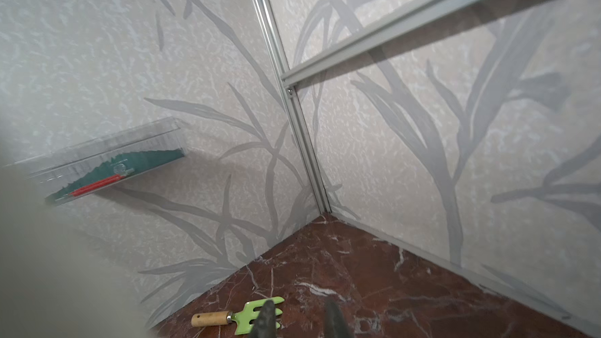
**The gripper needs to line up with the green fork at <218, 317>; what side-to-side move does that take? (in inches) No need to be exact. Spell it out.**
Six inches left.

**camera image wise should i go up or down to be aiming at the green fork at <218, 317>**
Down.

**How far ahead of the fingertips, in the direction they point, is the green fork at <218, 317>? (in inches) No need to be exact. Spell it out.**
Nine inches.

